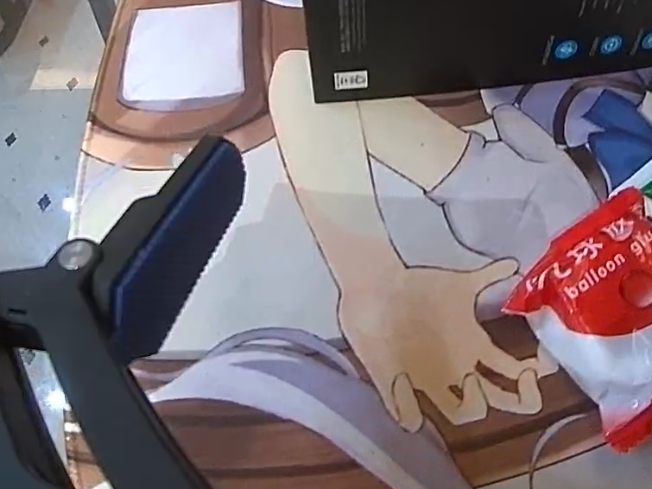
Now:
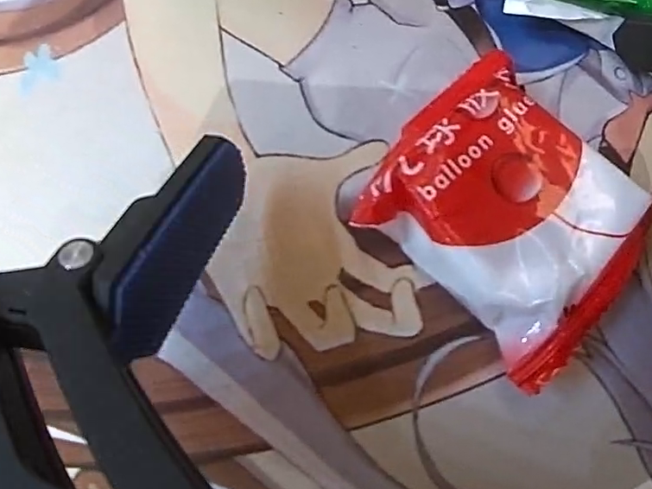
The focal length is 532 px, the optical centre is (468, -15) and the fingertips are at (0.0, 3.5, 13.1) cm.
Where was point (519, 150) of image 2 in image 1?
[643, 268]
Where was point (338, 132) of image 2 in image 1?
[477, 250]
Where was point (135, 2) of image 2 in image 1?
[284, 121]
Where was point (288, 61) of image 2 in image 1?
[432, 188]
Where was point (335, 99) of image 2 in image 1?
[473, 223]
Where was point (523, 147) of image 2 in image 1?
[647, 266]
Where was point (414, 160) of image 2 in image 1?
[564, 266]
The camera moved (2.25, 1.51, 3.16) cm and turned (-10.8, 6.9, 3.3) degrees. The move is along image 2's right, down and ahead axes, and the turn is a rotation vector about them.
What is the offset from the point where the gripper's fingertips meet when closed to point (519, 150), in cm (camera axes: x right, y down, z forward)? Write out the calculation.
Match in image 1: (643, 268)
Lens distortion: too large to triangulate
Depth ≈ 11.8 cm
Right of the camera ≈ 1.2 cm
Down from the camera ≈ 3.8 cm
Offset = (right, down, depth) - fingertips = (1.2, 3.8, 11.8) - (0.0, 3.5, 13.1) = (1.2, 0.3, -1.3) cm
Would closing now pinch that exact spot? yes
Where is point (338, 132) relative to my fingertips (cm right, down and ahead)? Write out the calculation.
Match in image 1: (477, 250)
Lens distortion: too large to triangulate
Depth ≈ 13.8 cm
Right of the camera ≈ -3.5 cm
Down from the camera ≈ 4.0 cm
Offset = (right, down, depth) - fingertips = (-3.5, 4.0, 13.8) - (0.0, 3.5, 13.1) = (-3.5, 0.5, 0.7) cm
Would closing now pinch that exact spot? maybe
